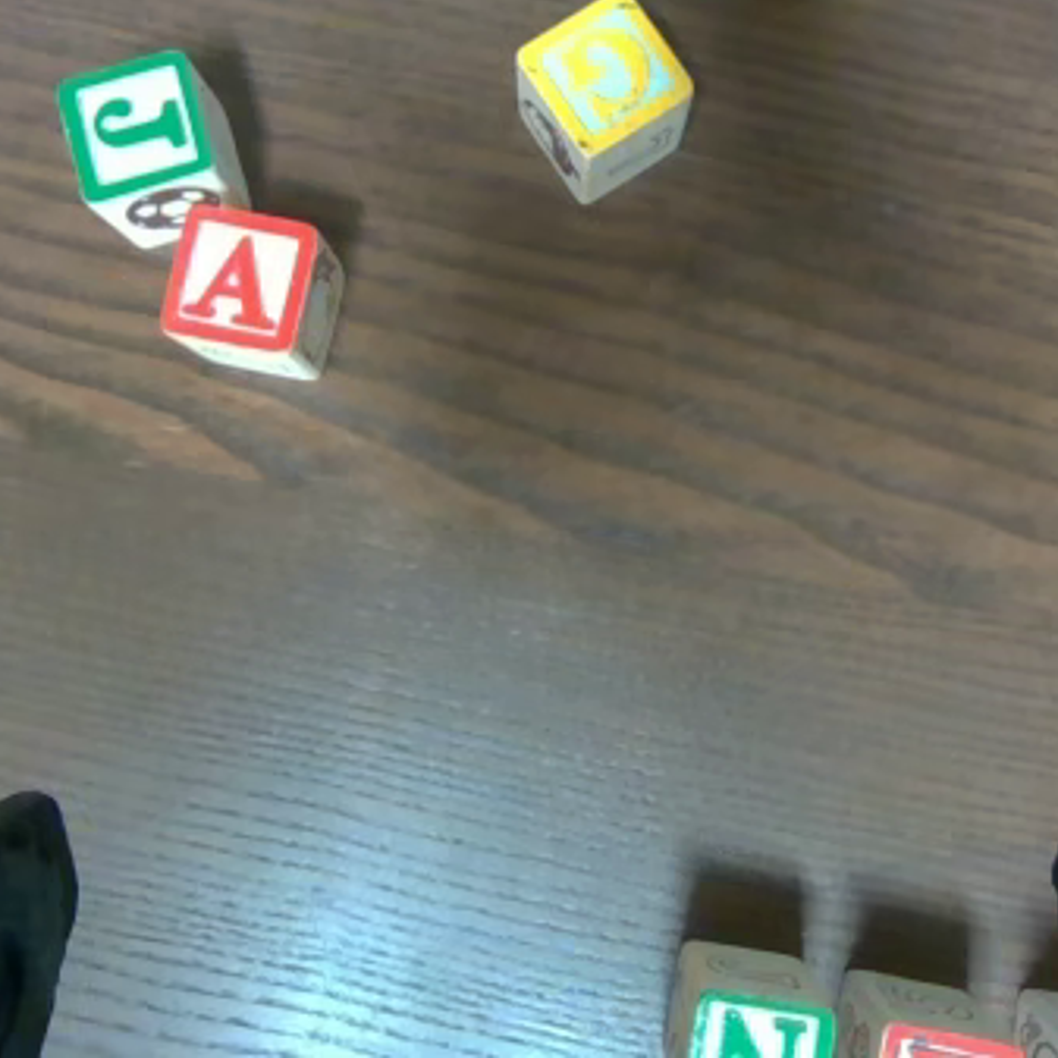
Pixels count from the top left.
1. With left and right reversed by mistake, which of the green-R wooden cube near (748, 1009) or the red-bordered cube near (252, 293) would be picked as 'the one on the right'?
the red-bordered cube
2. Which of the green-R wooden cube near (748, 1009) or the red-bordered cube near (252, 293) survives longer if the picture is cropped downward from its top?
the green-R wooden cube
3. A tray lid slides in from the camera's right side. Which is hidden first: the red-bordered cube near (252, 293) or the green-R wooden cube near (748, 1009)?
the green-R wooden cube
